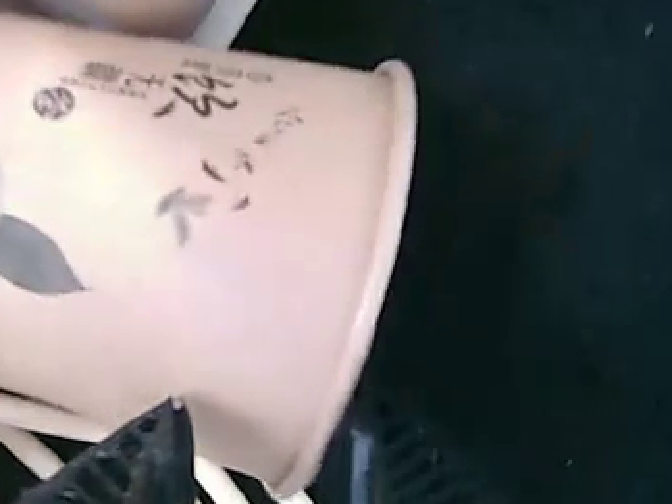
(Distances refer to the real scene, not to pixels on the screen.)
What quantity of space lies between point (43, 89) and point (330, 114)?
0.04 m

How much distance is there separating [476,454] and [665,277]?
57 millimetres

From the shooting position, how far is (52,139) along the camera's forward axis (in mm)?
130

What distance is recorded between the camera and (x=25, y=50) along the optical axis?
0.14 meters

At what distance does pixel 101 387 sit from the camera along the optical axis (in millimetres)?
139

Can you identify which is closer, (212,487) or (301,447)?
(301,447)

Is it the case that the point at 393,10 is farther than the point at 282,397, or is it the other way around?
the point at 393,10

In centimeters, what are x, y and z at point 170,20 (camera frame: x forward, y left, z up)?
(17.2, 3.2, 4.5)

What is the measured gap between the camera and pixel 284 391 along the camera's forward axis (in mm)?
131

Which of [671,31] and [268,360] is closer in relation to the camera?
[268,360]

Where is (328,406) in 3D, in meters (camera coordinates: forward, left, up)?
(0.130, 0.001, -0.024)

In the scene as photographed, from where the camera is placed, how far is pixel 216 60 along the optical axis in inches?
5.60

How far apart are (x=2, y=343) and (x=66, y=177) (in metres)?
0.03

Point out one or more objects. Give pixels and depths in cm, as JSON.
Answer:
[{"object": "leaf-print cup", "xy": [83, 231], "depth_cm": 12.9}]

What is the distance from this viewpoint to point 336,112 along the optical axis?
13.8 centimetres

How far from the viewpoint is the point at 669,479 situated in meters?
0.19

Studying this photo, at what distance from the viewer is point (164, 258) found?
5.08 inches
